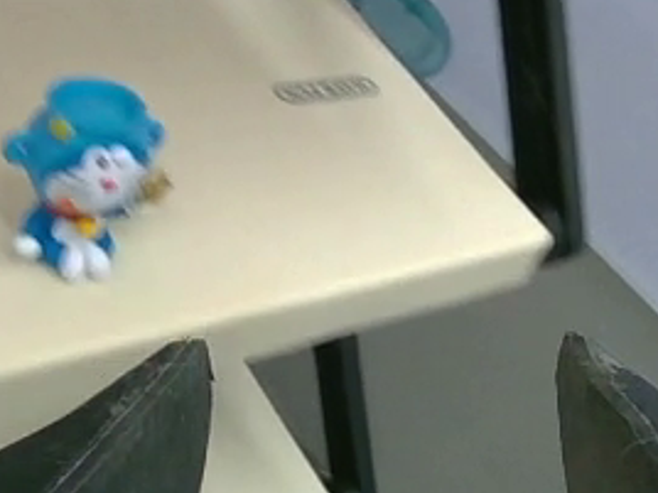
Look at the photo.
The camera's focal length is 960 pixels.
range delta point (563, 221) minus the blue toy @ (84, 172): 12 cm
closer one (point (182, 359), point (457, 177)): point (182, 359)
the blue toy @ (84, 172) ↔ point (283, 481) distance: 27 cm
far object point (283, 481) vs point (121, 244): point (283, 481)
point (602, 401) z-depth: 12 cm
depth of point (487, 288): 32 cm
